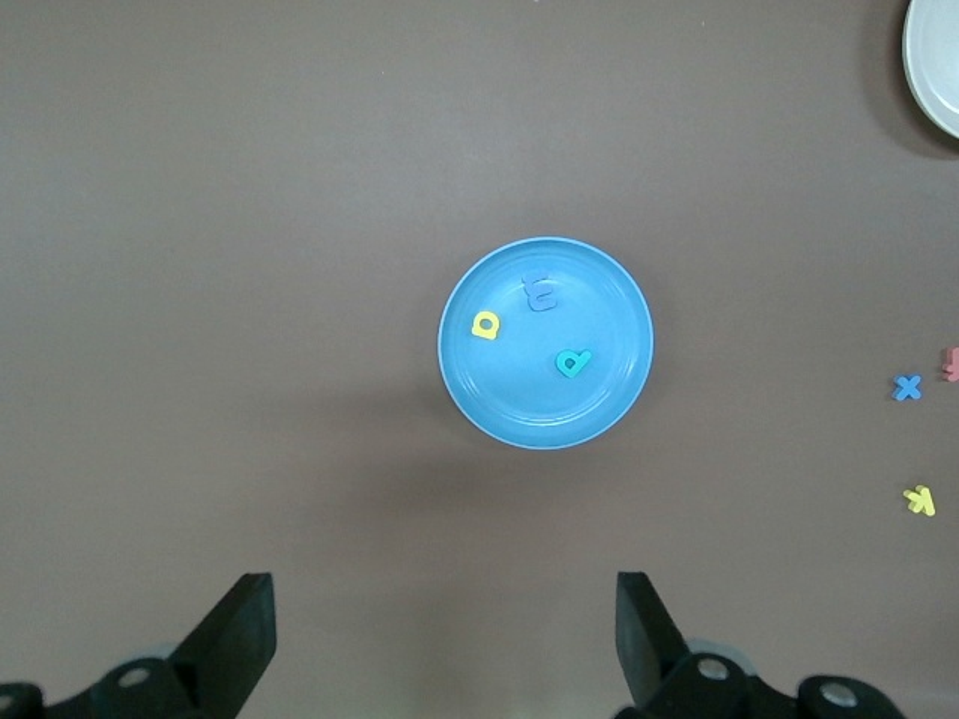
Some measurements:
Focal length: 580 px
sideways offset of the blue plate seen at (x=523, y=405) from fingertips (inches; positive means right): +2
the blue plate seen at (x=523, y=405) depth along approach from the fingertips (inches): 16
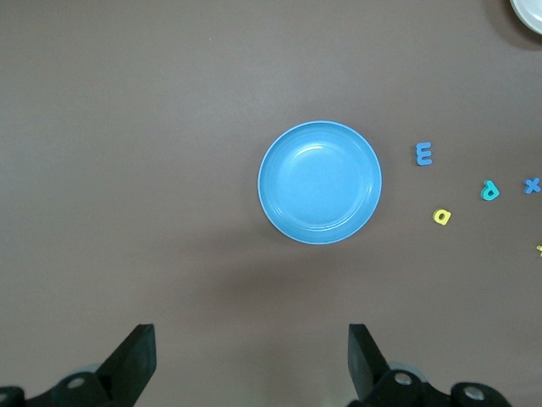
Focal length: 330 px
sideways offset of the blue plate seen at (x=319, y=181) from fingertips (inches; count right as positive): +3
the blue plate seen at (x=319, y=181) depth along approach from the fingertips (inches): 15
